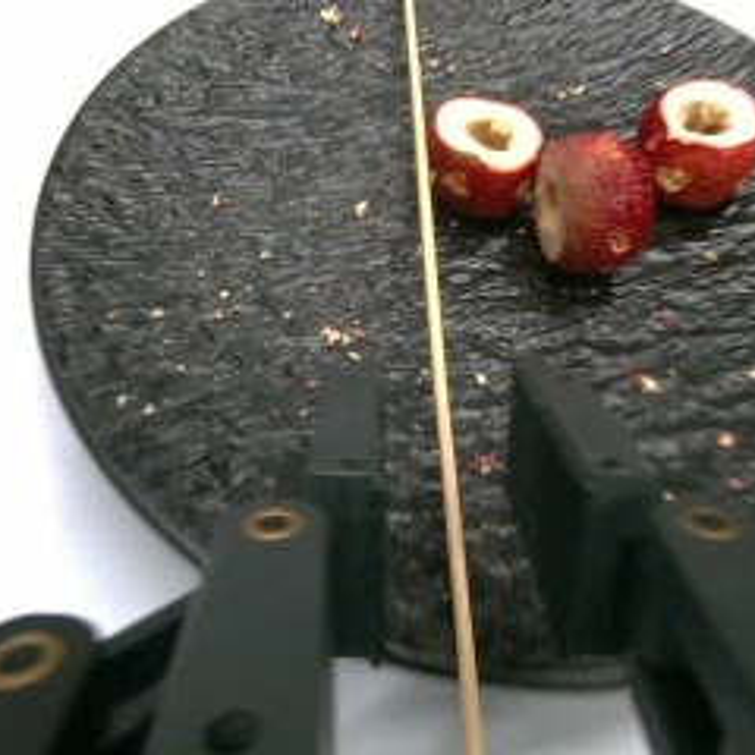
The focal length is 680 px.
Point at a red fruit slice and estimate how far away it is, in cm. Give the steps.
Position in the image: (592, 180)
Endpoints: (594, 133), (594, 272)
Apparent size = 272 - 133 = 139 px
True size ≈ 3.0 cm
Distance from the camera = focal length * true size / apparent size = 680 * 3.0 / 139 = 14.7 cm
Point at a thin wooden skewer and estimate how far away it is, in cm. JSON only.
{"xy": [467, 674], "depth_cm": 10.5}
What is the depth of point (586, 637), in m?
0.078
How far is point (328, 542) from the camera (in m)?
0.068
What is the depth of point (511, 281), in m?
0.163
